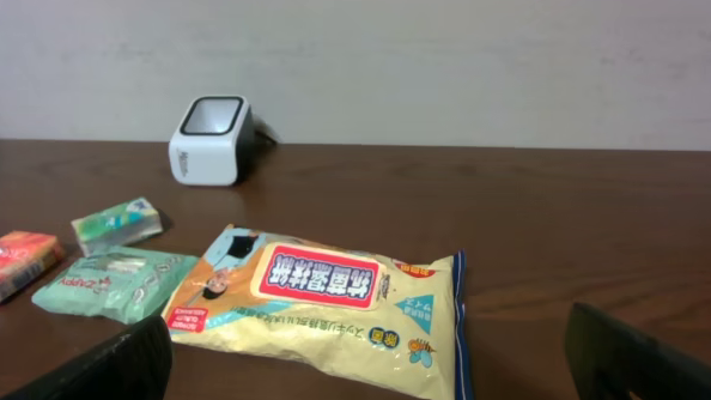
If the mint-green packet near x=117, y=283 and the yellow pack were both pushed leftward across the camera's view, which of the mint-green packet near x=117, y=283 or the yellow pack would be in the lead? Answer: the mint-green packet
Always grabbing the leftmost remaining item in view, which of the yellow pack or the mint-green packet near x=117, y=283 gets picked second? Answer: the yellow pack
